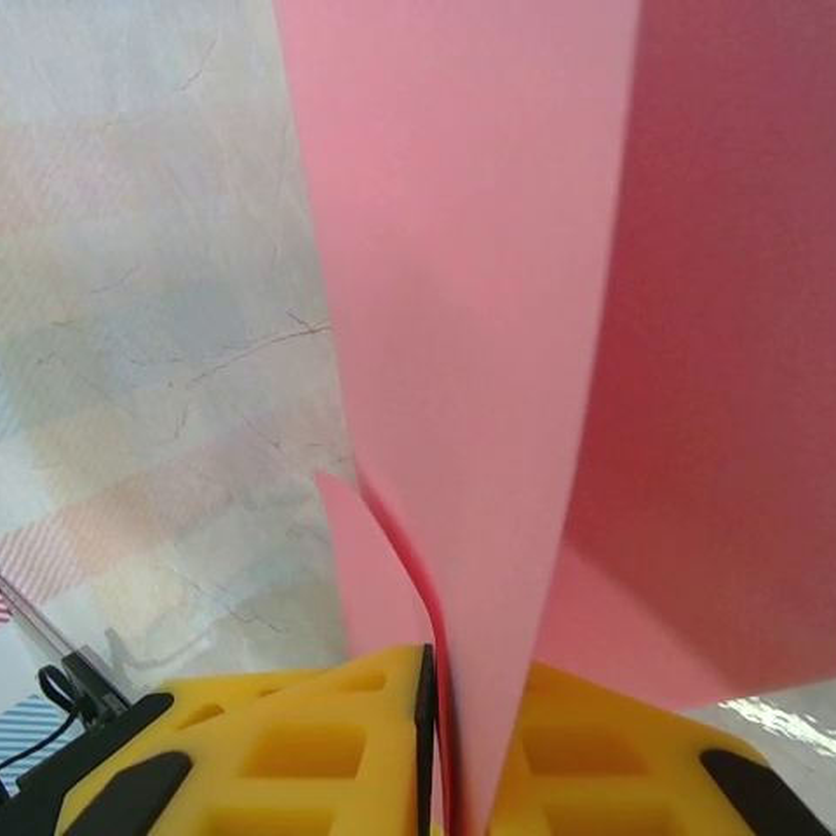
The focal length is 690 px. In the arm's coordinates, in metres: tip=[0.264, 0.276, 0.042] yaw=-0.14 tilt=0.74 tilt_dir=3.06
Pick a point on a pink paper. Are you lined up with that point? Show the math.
Pink paper: pixel (460, 126)
Going straight down, the gripper lands at: (546, 584)
Gap right in the image: about -0.020 m
Gap up in the image: about 0.066 m
Image right, in the arm's axes = (cos(yaw), sin(yaw)) = (cos(-0.14), sin(-0.14)) = (0.990, -0.140)
Image up, in the arm's axes = (-sin(yaw), cos(yaw)) = (0.140, 0.990)
Move = gap right * image right + gap up * image up = -0.020 * (0.990, -0.140) + 0.066 * (0.140, 0.990) = (-0.011, 0.068) m
Goal = tip + move = (0.264, 0.276) + (-0.011, 0.068) = (0.253, 0.344) m
Length of the move = sqrt((-0.011)^2 + 0.068^2) = 0.069 m
Lined up (within 0.02 m)? 0.069 >= 0.02, so no
